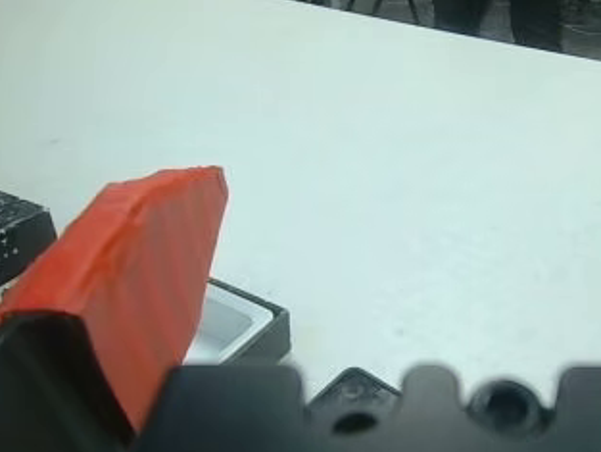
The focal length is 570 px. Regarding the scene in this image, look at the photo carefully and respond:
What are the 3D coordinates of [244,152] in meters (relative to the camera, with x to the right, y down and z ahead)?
(-0.033, -0.045, 0.373)

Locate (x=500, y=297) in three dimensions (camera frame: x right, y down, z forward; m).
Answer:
(0.087, 0.031, 0.240)

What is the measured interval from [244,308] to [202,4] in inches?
21.62

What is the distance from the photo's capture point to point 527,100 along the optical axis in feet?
1.382

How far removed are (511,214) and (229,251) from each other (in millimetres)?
146

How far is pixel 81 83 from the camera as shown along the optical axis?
47.9 centimetres

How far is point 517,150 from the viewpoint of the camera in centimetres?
35.2

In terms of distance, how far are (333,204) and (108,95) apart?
227mm

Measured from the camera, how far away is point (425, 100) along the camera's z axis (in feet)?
1.408

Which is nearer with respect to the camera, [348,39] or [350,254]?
[350,254]

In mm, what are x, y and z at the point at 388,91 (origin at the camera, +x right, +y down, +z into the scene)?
(69, -106, 448)

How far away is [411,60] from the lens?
507mm

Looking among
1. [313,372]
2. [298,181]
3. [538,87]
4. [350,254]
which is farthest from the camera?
[538,87]

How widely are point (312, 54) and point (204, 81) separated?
4.25 inches

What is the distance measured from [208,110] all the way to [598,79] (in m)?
0.320

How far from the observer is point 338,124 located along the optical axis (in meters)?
0.401

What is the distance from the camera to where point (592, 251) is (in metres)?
0.261

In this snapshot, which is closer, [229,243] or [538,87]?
[229,243]

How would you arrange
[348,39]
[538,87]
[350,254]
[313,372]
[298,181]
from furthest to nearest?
[348,39], [538,87], [298,181], [350,254], [313,372]

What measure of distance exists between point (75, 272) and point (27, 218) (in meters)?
0.214

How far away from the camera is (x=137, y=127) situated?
408 millimetres

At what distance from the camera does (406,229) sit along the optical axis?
290mm

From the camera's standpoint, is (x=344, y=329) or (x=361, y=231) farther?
(x=361, y=231)
